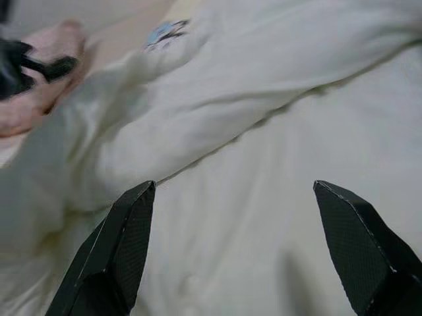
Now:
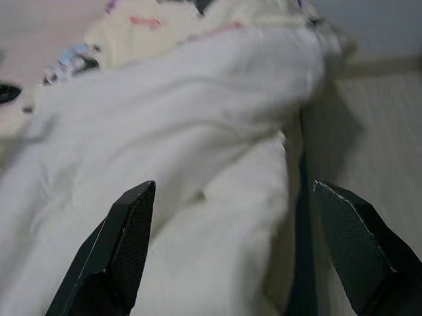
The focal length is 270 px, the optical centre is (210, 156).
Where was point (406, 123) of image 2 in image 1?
out of view
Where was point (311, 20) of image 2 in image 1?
out of view
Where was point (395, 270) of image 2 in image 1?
on the gripper
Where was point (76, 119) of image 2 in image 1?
[176, 91]
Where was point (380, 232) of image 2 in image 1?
on the gripper
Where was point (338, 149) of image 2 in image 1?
out of view
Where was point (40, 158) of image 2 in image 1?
[144, 133]
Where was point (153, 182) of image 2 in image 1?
on the gripper
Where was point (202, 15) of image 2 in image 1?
out of view
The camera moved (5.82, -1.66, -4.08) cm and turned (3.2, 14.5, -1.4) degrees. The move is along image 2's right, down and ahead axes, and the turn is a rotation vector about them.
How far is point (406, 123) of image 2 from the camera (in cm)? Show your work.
In image 1: out of view, so can't triangulate
Depth by eye ≈ 81.1 cm
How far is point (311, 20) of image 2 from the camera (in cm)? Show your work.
In image 1: out of view, so can't triangulate
Depth by eye ≈ 44.4 cm
